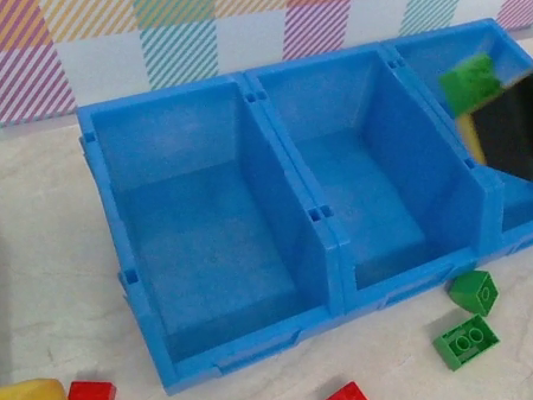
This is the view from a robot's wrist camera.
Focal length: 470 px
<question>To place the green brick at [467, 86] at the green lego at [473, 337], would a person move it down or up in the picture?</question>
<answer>Down</answer>
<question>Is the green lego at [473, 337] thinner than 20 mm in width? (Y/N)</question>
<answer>N</answer>
